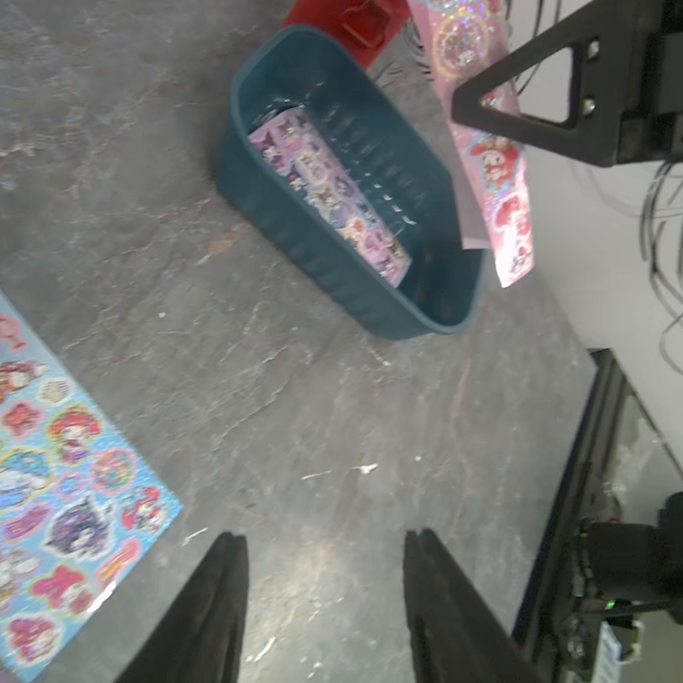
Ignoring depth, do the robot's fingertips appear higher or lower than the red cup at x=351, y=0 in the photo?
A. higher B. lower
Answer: B
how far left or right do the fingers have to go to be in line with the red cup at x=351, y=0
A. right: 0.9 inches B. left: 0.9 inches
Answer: A
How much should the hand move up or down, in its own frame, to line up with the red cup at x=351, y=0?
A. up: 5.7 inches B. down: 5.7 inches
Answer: A
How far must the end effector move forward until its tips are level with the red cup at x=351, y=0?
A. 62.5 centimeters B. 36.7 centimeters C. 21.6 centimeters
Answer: B
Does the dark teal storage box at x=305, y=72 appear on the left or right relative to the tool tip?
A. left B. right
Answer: A
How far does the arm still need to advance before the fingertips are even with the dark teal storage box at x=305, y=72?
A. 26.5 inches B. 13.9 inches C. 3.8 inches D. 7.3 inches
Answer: B
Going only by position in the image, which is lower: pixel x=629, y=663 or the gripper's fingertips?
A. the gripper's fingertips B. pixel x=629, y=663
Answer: B
